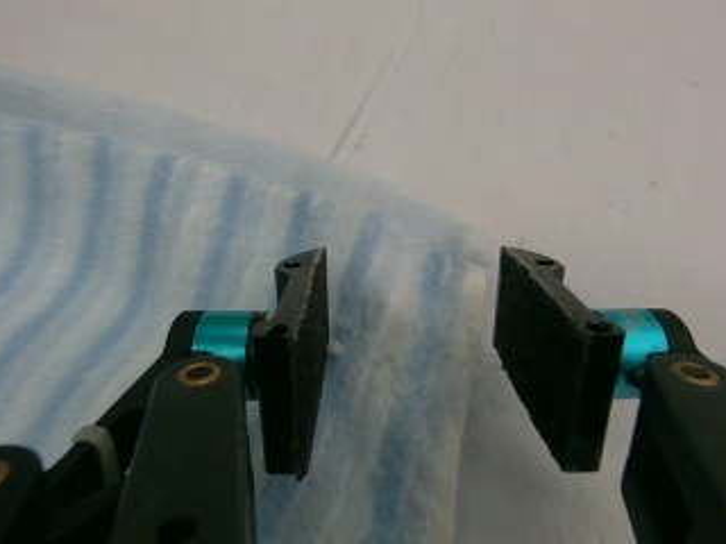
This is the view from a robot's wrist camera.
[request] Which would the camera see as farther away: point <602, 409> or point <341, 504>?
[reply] Point <341, 504>
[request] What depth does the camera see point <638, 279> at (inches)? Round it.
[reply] 5 inches
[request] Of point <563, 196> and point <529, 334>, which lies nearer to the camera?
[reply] Point <529, 334>
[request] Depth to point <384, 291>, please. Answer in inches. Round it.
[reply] 5 inches
